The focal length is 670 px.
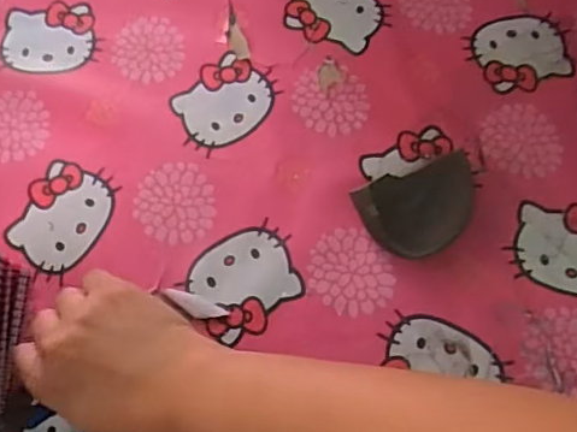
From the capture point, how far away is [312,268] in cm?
50.0

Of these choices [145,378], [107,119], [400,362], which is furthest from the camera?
[107,119]

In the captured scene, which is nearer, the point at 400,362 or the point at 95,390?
the point at 95,390

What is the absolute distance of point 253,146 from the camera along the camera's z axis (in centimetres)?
53.8

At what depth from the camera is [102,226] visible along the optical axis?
20.05 inches

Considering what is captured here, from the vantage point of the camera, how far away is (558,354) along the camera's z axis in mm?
476

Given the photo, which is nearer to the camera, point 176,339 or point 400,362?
point 176,339

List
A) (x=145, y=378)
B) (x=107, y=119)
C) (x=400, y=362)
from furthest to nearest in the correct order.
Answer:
(x=107, y=119) → (x=400, y=362) → (x=145, y=378)

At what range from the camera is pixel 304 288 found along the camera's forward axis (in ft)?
1.626

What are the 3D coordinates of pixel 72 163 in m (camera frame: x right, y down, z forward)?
(-0.171, -0.042, 0.529)

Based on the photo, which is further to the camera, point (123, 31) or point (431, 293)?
point (123, 31)

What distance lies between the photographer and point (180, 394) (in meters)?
0.362

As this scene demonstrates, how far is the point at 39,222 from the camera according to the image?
50.8 centimetres

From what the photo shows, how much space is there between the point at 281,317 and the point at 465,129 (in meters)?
0.213

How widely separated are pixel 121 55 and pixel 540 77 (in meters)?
0.352

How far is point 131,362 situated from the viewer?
0.370m

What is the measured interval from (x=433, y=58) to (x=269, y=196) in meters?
0.187

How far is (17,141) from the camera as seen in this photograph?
535 mm

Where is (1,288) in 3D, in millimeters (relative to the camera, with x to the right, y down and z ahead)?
(-201, 51, 468)

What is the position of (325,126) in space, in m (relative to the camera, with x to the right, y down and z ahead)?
(0.030, -0.072, 0.544)

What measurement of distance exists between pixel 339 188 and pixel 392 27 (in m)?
0.160

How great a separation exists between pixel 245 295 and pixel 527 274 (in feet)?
0.680

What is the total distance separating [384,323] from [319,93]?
196 millimetres
